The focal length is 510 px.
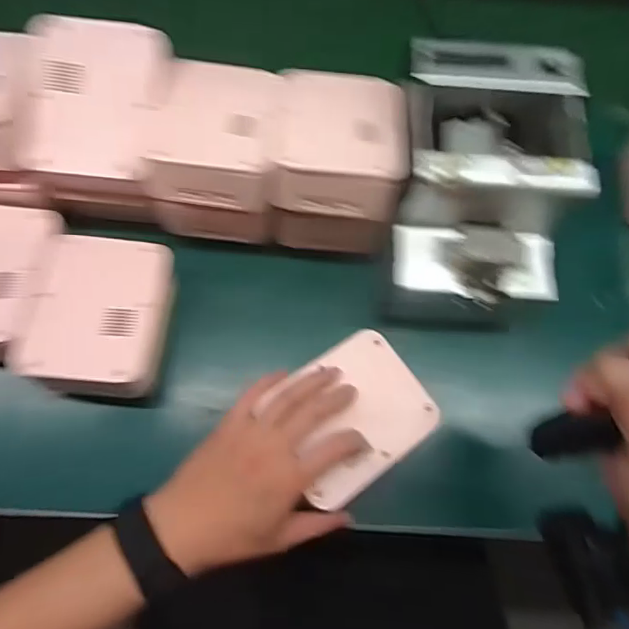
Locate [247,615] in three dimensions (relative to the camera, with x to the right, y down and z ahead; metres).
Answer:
(-0.061, 0.278, 0.456)

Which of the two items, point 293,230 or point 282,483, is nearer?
point 282,483

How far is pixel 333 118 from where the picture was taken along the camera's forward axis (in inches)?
16.02

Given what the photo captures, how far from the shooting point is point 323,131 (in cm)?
40.1

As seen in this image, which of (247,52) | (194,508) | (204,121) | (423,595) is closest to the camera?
(194,508)

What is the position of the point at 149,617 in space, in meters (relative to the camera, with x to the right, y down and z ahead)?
(-0.147, 0.270, 0.438)

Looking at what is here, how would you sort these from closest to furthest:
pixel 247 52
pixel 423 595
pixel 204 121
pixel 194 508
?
1. pixel 194 508
2. pixel 204 121
3. pixel 423 595
4. pixel 247 52

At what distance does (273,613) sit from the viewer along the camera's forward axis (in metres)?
0.461

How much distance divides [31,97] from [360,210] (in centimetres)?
27.4

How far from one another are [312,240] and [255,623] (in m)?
0.356

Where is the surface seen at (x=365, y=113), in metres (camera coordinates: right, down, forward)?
(0.041, -0.160, 0.410)

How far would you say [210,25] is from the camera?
874 millimetres

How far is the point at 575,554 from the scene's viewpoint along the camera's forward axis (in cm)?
32.9

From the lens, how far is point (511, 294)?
0.411m

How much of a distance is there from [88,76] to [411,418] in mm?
376

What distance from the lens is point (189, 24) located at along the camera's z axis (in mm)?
873

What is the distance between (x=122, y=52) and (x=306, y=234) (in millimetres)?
208

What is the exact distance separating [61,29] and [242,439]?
351mm

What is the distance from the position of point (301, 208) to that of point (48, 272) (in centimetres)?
21.5

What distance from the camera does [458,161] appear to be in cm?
35.5

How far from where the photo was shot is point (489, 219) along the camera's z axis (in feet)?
1.377

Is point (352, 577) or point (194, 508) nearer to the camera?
point (194, 508)

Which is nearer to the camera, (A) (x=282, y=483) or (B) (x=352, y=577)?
(A) (x=282, y=483)
